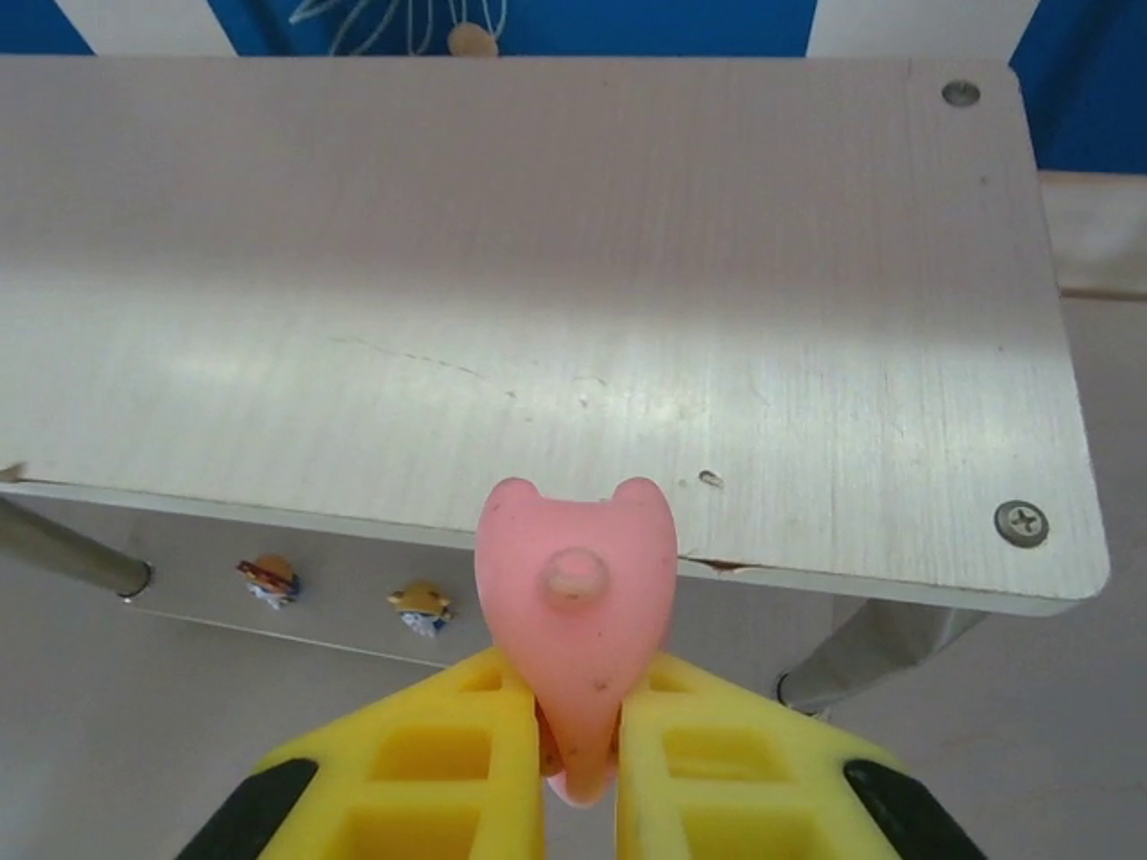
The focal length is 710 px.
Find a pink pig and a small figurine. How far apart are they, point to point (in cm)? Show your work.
Pink pig: pixel (576, 574), depth ≈ 7.6 cm
Small figurine: pixel (420, 604), depth ≈ 43.2 cm
Difference across the image ≈ 13.0 cm
Depth difference = 43.2 - 7.6 = 35.6 cm
Straight-line distance = sqrt(difference across the image^2 + depth difference^2) = sqrt(13.0^2 + 35.6^2) = 37.9 cm
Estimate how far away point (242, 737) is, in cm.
50.7
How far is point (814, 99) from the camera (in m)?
0.25
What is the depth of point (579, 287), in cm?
22.4
